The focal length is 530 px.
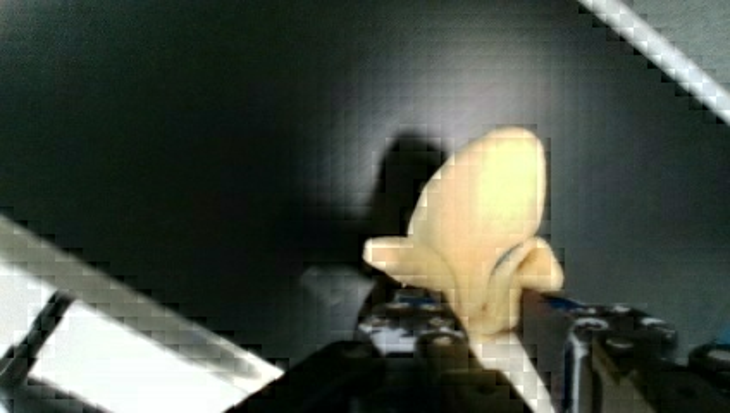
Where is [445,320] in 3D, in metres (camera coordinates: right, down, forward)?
(0.017, 0.028, 0.125)

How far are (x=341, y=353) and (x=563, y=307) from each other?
0.06 metres

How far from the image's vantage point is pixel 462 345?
11.2 centimetres

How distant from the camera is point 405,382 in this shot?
10.5 cm

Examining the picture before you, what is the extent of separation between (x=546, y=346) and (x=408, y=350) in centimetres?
5.1

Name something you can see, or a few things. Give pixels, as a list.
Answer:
- banana (488, 224)

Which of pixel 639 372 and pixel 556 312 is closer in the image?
pixel 639 372

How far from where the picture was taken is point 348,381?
9.7cm

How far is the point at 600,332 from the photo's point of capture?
0.395 ft

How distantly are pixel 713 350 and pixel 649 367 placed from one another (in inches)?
0.93

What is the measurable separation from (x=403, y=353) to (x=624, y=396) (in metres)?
0.04

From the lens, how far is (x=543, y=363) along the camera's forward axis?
0.476ft

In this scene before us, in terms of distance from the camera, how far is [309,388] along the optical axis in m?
0.09

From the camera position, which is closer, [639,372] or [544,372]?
[639,372]

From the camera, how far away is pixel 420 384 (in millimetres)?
98

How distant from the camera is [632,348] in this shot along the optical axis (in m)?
0.11

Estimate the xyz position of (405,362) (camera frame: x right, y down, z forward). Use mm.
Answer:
(7, 32, 107)
